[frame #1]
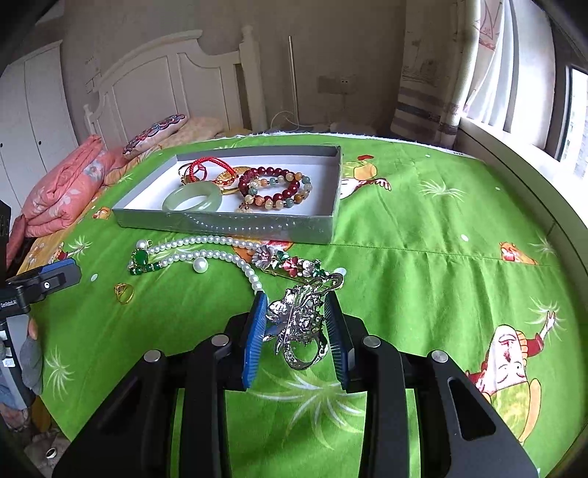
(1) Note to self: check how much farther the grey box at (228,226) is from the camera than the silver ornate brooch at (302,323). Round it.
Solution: 4 in
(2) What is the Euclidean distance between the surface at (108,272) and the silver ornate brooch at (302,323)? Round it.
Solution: 9 in
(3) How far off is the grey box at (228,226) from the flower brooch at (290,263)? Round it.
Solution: 3 in
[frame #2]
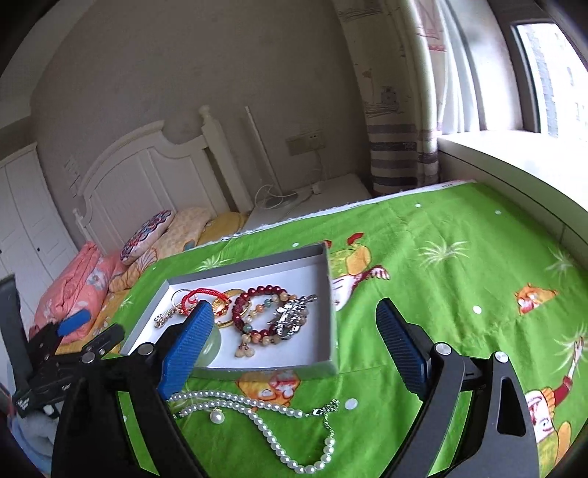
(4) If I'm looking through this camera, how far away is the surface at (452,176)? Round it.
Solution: 17 in
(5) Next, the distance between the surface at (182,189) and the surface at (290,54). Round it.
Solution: 34 in
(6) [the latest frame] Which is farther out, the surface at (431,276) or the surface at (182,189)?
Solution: the surface at (182,189)
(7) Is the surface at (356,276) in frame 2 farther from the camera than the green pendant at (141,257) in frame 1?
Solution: yes
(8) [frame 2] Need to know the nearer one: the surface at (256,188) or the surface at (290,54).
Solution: the surface at (290,54)
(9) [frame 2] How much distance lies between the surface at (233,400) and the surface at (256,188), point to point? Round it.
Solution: 40 in
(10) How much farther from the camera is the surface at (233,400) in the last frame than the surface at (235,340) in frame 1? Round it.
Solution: 4 in
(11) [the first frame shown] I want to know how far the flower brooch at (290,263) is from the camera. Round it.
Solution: 7 in
